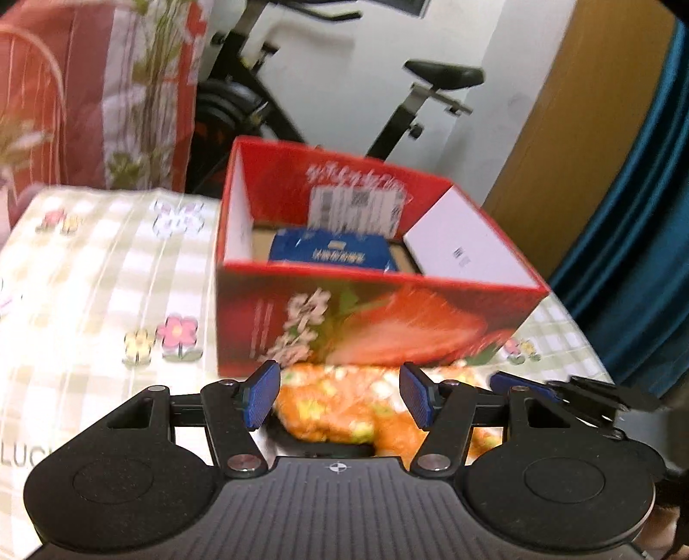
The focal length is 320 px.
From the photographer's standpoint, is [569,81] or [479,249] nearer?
[479,249]

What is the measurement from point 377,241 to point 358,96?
957mm

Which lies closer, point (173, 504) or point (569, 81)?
point (173, 504)

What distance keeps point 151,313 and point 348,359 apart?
0.644ft

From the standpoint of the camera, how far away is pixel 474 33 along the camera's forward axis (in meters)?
0.85

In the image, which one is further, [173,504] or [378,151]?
[378,151]

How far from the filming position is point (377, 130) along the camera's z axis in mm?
1165

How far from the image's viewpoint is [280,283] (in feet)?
0.64

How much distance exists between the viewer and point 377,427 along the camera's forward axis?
0.20m

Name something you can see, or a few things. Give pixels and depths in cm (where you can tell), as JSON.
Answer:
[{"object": "blue soft packet", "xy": [332, 252], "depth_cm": 37.1}, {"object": "red strawberry-print box", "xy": [370, 315], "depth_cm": 23.5}, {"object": "teal curtain", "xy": [637, 216]}]

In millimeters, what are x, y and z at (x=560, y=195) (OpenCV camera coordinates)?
(567, -246, 658)

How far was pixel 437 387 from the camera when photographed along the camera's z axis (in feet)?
0.34

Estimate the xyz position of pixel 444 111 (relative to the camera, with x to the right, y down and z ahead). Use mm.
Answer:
(419, -716, 1089)

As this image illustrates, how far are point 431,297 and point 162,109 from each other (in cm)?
79.5

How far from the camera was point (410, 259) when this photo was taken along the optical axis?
18.19 inches

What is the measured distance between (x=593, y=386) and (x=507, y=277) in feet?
0.56

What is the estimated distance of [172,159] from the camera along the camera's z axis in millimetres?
778

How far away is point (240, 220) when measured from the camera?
29.5 centimetres
